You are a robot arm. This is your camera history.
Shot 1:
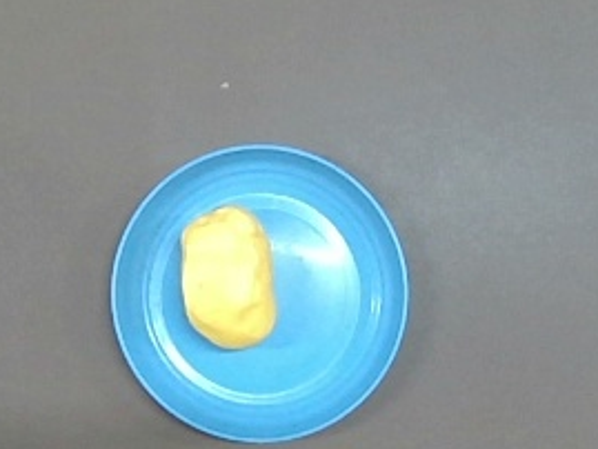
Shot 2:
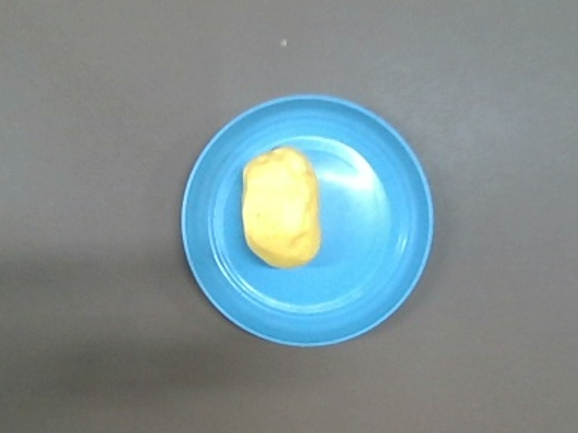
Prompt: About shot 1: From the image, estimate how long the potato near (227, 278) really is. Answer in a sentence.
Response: Based on the photo, the length of the potato near (227, 278) is estimated at 8.9 centimeters.

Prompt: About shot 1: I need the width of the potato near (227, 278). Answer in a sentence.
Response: The potato near (227, 278) measures 5.8 centimeters across.

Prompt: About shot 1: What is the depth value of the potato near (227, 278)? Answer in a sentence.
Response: Looking through the camera, the potato near (227, 278) is about 54.0 centimeters away.

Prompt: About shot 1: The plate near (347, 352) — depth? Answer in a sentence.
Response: The camera sees the plate near (347, 352) at a depth of 58.3 centimeters.

